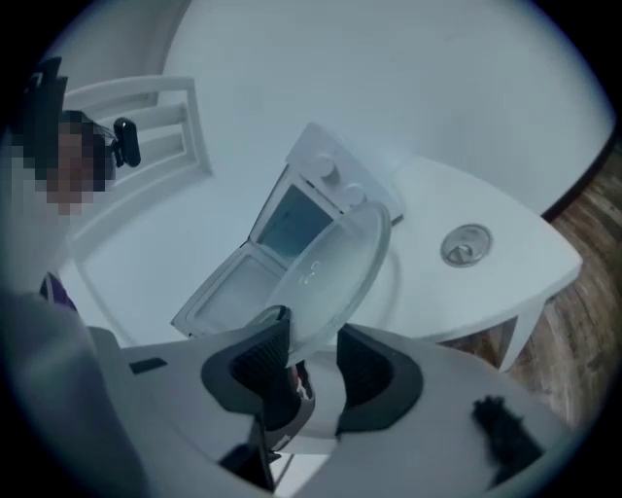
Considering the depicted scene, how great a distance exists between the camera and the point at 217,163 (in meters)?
0.754

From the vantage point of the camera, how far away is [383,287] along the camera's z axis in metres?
0.208

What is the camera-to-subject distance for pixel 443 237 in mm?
162

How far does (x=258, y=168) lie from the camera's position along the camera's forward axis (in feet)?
2.295

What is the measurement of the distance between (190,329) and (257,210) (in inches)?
29.95

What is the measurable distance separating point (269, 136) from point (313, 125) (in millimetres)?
525

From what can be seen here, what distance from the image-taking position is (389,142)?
44.4 centimetres

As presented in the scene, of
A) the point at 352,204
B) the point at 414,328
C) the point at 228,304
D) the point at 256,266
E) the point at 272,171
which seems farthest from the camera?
the point at 272,171

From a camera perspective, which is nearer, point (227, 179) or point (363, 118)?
point (363, 118)

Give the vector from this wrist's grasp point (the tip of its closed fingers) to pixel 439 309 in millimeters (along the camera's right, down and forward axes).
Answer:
(139, 9, 11)

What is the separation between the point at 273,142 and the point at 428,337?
32.03 inches

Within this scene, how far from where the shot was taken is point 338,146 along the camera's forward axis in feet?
0.713

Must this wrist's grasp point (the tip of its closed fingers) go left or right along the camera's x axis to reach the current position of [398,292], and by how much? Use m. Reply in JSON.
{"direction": "right", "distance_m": 0.124}

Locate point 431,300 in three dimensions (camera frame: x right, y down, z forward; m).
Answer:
(0.133, 0.056, 0.131)

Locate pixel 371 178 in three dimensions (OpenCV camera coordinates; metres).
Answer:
(0.105, -0.126, 0.235)

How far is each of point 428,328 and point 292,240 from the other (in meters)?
0.566

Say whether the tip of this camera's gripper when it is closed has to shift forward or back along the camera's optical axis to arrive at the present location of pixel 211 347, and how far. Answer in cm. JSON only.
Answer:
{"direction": "back", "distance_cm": 5.1}

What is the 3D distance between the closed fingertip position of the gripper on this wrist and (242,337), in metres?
0.049

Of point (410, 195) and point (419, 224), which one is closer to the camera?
point (419, 224)

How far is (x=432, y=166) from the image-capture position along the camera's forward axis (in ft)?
0.957

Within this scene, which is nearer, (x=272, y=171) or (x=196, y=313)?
(x=196, y=313)

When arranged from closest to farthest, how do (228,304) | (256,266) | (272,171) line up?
(228,304), (256,266), (272,171)

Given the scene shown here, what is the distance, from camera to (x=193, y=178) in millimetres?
738

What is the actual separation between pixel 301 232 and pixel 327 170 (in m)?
0.459

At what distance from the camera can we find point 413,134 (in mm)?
391

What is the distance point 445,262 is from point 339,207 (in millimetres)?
210

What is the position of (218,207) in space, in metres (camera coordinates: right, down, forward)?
(-0.557, -0.247, 0.763)
